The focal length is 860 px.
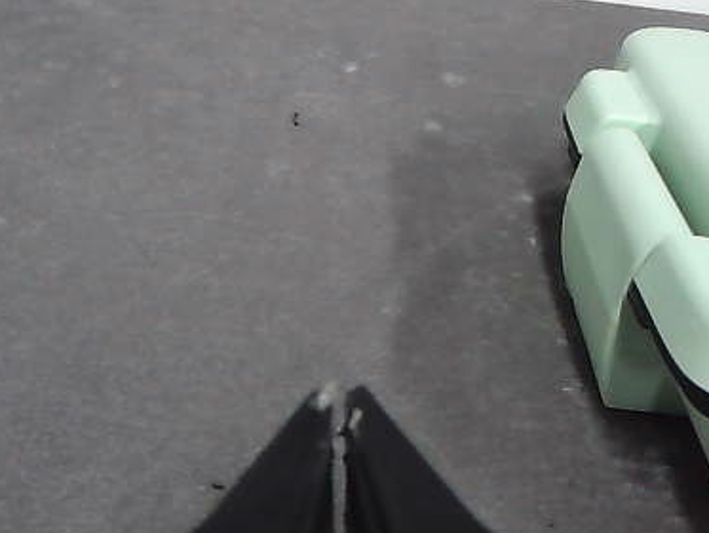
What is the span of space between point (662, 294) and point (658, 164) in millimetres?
79

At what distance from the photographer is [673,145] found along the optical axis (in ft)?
0.997

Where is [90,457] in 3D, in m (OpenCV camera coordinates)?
(-0.078, 0.057, 0.260)

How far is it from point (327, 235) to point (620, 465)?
0.495 feet

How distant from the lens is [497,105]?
0.499m

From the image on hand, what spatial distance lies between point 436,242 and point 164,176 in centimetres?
12.8

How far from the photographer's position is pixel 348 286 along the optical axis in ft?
1.127

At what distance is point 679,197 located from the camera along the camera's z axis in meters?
0.288

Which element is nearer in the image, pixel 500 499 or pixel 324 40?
pixel 500 499

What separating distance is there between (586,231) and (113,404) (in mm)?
174

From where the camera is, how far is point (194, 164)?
1.328ft

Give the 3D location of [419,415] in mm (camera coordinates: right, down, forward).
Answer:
(21, 49, 291)

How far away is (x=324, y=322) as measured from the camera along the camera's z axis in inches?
12.76

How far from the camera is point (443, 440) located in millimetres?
283

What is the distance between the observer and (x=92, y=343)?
29.9 centimetres

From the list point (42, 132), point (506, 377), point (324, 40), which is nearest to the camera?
point (506, 377)

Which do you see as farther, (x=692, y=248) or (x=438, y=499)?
(x=692, y=248)

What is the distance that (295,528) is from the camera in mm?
85

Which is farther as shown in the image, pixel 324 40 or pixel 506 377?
pixel 324 40

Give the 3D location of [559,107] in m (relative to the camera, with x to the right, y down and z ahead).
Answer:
(0.121, -0.094, 0.507)

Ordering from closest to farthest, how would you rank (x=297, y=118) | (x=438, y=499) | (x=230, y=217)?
(x=438, y=499), (x=230, y=217), (x=297, y=118)

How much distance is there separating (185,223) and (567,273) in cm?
15.8

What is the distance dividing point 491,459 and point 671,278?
8.1 cm
